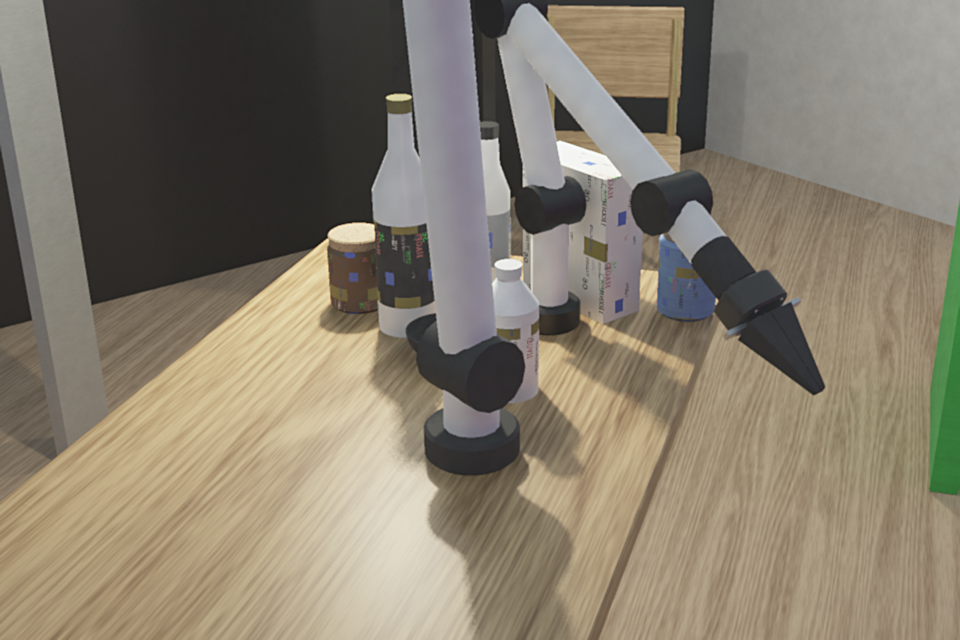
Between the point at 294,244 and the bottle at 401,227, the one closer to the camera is the bottle at 401,227.
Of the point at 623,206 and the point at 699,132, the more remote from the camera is the point at 699,132.
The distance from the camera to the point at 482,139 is 1.61 meters.
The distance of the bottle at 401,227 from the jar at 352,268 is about 0.13 meters.
